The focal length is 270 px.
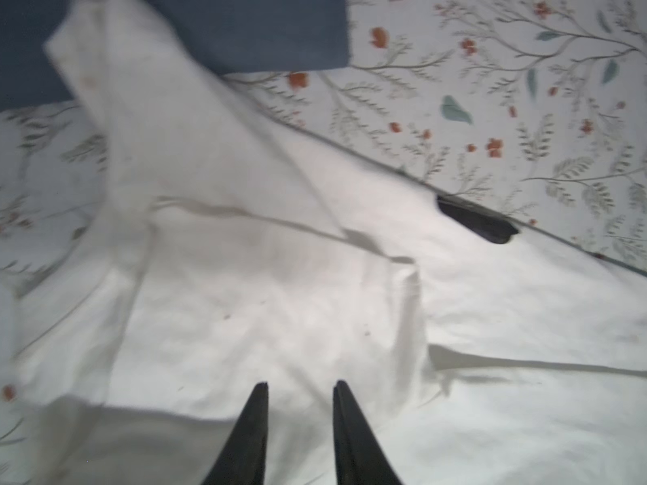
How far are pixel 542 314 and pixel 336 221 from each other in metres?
0.196

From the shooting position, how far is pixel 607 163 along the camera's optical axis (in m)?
0.281

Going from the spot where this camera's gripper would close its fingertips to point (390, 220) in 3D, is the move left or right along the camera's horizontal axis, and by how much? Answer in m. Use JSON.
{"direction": "right", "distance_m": 0.058}

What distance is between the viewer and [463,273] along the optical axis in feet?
0.741

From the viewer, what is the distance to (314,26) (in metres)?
0.174

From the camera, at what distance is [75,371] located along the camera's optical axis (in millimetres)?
145

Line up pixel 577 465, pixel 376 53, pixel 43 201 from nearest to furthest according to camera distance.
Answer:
1. pixel 43 201
2. pixel 376 53
3. pixel 577 465

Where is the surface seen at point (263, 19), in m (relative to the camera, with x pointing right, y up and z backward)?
(-0.037, 0.124, -0.160)

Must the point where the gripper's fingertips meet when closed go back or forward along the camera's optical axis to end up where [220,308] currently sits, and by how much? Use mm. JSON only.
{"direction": "forward", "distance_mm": 76}

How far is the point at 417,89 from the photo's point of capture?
0.727 ft

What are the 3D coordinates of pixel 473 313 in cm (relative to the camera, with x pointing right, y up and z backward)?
(11.7, -5.2, -22.7)

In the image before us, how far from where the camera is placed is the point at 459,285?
22.4 centimetres

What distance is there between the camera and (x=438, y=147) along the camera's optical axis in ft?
0.741

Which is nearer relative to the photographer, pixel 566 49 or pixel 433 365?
pixel 433 365

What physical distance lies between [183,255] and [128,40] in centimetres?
10.6

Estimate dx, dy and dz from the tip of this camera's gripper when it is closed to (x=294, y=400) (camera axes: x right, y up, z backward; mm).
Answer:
(-10, -48, -88)

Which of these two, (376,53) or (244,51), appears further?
(376,53)

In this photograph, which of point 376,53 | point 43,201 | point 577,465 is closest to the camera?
point 43,201

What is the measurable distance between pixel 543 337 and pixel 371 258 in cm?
16.9

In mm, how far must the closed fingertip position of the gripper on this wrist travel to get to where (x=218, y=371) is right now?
98

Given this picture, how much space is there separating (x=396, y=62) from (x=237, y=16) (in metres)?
0.123

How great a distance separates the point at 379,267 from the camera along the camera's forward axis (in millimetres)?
203

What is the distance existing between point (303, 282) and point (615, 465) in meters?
0.329

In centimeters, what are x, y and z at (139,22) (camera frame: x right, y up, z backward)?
(-8.6, 9.6, -12.0)

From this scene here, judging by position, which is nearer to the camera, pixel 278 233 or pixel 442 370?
pixel 278 233

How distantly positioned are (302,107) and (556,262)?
250mm

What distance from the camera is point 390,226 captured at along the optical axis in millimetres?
208
